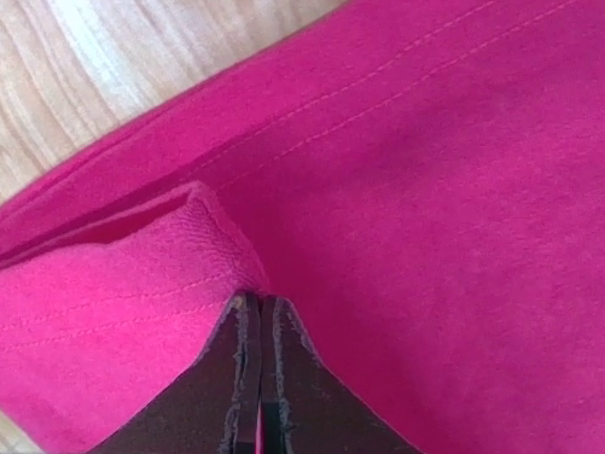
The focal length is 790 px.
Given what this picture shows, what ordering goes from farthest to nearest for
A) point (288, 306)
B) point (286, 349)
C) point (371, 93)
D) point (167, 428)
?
point (371, 93) > point (288, 306) > point (286, 349) > point (167, 428)

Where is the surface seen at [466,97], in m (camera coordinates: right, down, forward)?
(0.033, -0.026, 0.161)

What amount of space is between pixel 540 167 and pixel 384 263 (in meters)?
0.041

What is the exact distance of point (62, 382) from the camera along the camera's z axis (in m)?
0.190

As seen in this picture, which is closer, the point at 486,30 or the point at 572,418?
the point at 486,30

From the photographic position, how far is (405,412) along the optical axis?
20.2 centimetres

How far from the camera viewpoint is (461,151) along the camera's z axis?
167mm

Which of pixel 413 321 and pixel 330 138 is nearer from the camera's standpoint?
pixel 330 138

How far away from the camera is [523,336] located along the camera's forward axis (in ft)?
0.619

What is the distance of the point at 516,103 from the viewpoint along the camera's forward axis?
16.0 cm

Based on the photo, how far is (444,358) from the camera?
0.194 metres

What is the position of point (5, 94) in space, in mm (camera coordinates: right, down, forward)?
(-67, -30, 173)

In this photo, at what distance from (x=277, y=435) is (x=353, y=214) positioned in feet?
0.321

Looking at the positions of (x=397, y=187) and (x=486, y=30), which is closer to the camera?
(x=486, y=30)

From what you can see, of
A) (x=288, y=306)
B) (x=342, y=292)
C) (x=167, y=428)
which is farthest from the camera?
(x=342, y=292)

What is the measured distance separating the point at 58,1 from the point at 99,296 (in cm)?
6.3

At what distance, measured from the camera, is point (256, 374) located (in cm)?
10.5

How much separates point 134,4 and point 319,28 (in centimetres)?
3.9

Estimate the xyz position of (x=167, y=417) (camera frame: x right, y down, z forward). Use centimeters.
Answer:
(-1.6, 2.2, 8.9)

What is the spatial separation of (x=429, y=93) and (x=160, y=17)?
58 millimetres

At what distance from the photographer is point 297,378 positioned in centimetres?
10.2

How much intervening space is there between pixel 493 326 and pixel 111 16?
0.112m

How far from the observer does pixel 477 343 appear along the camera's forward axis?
19.1 centimetres
